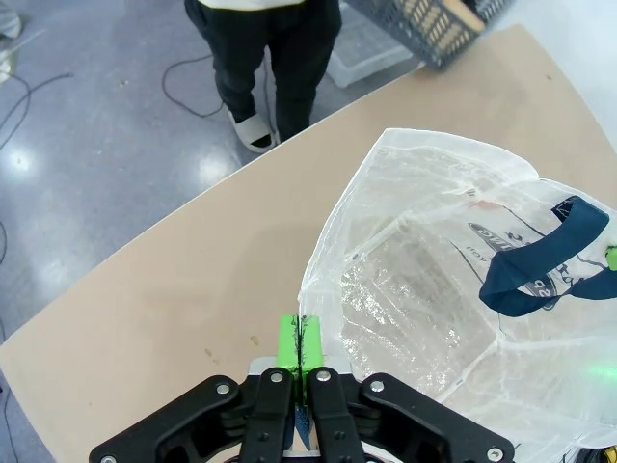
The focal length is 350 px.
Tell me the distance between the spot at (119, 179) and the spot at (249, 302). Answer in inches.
45.1 inches.

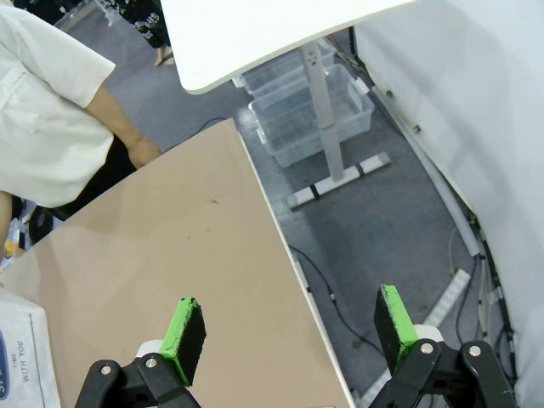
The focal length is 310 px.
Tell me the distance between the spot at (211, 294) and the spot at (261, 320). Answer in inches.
3.0 inches.

